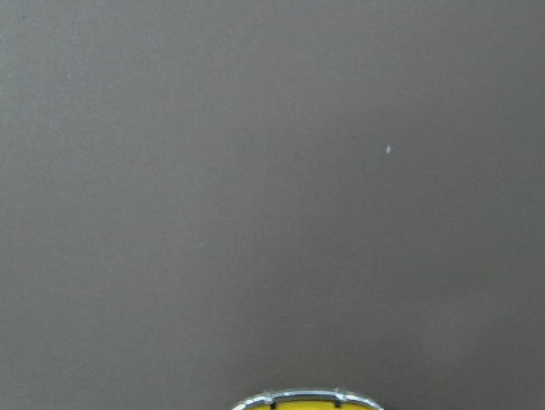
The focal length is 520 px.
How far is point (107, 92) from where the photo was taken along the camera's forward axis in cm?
16.8

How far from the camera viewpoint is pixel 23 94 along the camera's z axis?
0.168 m

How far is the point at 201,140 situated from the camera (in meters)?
0.167

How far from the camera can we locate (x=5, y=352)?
16.1 cm

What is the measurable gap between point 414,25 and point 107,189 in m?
0.112

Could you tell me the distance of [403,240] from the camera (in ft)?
0.540

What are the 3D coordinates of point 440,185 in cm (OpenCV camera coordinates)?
(5.3, -0.6, 16.6)

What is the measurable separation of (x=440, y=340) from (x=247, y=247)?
2.59 inches

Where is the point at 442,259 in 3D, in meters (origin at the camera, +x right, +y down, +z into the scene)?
(0.053, 0.017, 0.164)

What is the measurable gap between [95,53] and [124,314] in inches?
3.32

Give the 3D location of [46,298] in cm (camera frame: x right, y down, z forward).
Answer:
(-7.0, 2.9, 16.3)

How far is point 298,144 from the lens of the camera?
0.167m

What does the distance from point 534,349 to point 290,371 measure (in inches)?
2.96

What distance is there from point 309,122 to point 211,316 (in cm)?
6.9

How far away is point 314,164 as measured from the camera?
16.7 centimetres

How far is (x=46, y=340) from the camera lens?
16.2 cm

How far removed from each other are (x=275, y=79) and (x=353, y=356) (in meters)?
0.090

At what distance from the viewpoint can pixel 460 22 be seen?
0.171 meters
